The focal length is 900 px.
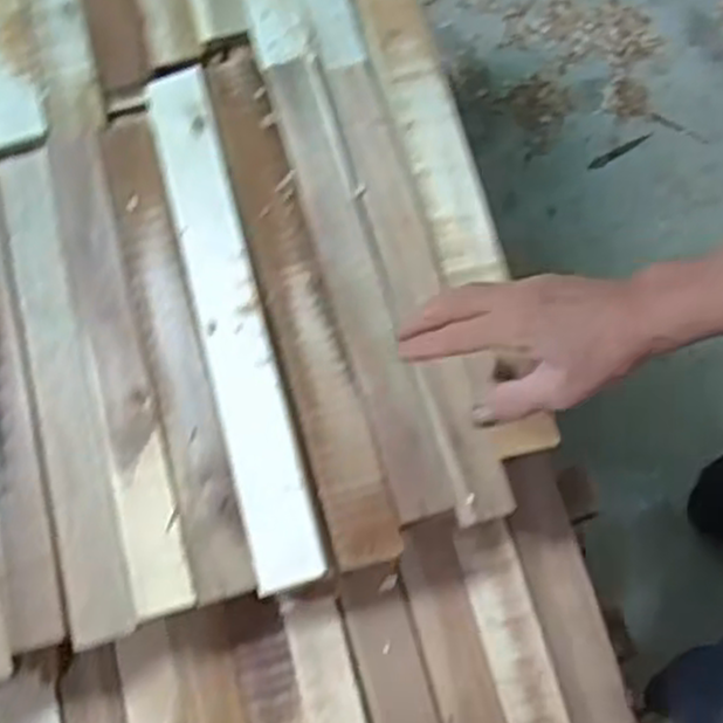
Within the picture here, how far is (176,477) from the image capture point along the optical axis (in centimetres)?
72.7

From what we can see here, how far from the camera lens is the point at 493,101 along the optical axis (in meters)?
1.567

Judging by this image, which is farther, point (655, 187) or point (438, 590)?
point (655, 187)

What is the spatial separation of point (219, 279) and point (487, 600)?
35.9cm

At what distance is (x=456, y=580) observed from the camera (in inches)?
31.17

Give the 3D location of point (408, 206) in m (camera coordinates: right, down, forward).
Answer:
(0.042, -0.135, 0.763)

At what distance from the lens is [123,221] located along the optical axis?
783 millimetres

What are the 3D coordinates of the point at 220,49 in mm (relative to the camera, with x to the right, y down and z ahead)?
(-130, -292, 824)

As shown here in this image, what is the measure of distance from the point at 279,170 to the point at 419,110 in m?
0.140

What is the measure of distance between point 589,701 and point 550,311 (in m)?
0.378

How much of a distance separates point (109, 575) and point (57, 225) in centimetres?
29.7

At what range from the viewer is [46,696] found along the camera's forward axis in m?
0.785

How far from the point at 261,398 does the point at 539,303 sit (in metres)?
0.270

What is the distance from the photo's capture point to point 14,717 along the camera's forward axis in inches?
30.67

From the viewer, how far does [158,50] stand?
2.723ft

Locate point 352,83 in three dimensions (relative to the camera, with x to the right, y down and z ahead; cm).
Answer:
(-0.7, -25.6, 80.7)

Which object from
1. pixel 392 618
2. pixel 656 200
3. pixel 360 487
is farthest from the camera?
pixel 656 200

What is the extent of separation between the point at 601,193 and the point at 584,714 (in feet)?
3.288

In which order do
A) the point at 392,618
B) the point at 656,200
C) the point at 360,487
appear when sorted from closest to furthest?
the point at 360,487, the point at 392,618, the point at 656,200

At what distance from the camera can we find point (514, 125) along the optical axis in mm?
1557

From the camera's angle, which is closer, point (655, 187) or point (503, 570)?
point (503, 570)

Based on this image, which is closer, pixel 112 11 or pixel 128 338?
pixel 128 338

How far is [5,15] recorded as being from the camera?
33.07 inches
